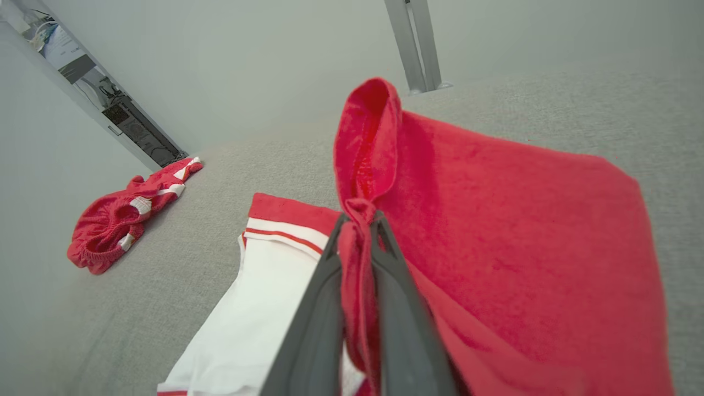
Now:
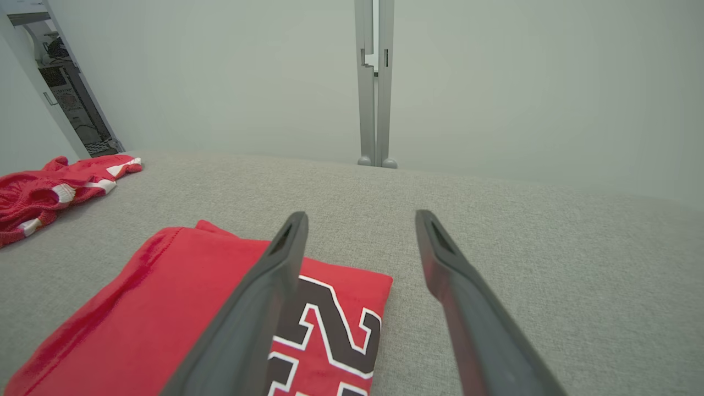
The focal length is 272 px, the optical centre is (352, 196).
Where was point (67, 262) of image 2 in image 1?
[161, 265]
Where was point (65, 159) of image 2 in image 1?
[140, 177]
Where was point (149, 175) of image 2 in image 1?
[210, 169]
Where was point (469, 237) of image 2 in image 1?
[589, 133]
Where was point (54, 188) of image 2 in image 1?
[131, 202]
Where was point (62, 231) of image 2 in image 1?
[152, 239]
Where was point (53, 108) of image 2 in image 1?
[120, 138]
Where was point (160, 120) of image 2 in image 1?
[210, 121]
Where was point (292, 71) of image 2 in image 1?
[312, 20]
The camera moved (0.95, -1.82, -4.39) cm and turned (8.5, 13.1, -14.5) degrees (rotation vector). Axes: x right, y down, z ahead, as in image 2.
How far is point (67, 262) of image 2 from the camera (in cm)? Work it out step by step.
Match in image 1: (161, 265)
Lens distortion: too large to triangulate
Depth ~ 28.4 cm
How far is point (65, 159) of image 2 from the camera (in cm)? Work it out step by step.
Match in image 1: (140, 177)
Lens distortion: too large to triangulate
Depth ~ 49.5 cm
